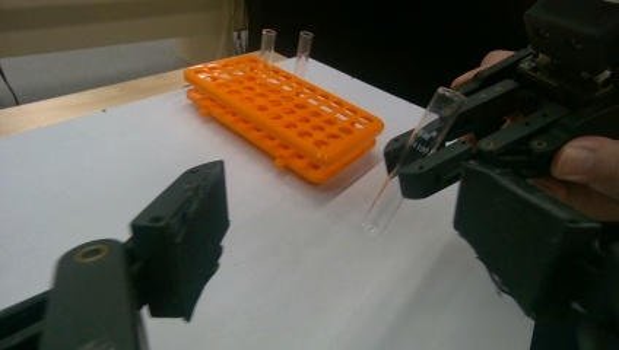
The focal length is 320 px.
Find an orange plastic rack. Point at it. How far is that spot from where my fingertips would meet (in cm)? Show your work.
Where the fingertips would meet: pixel (337, 180), depth ≈ 11.2 cm
Orange plastic rack: pixel (314, 131), depth ≈ 33.9 cm
Forward = object depth - fingertip depth = 33.9 - 11.2 = 22.7 cm
Right of the fingertips ≈ -0.4 cm
Down from the fingertips ≈ -4.8 cm
Straight-line distance = √(forward² + right² + down²) = √(22.7² + (-0.4)² + (-4.8)²) = 23.2 cm
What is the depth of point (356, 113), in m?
0.395
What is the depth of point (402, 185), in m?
0.172
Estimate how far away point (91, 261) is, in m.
0.060
